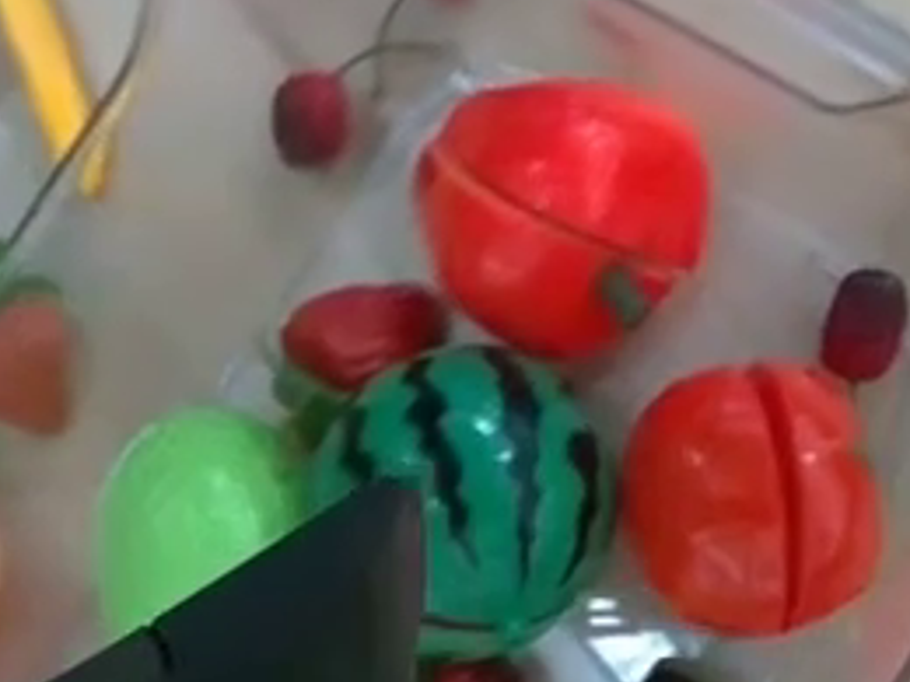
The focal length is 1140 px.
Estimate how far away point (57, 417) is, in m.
0.281
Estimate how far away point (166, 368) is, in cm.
28.3
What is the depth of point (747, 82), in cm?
27.4
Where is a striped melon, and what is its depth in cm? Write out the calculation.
Location: (474, 484)
Edge pixels: (378, 377), (567, 611)
Size in the image = √((567 - 378)² + (611 - 377)²) = 301 px
True size ≈ 5.7 cm
Distance from the camera = focal length · true size / size in the image = 1140 · 5.7 / 301 = 21.6 cm
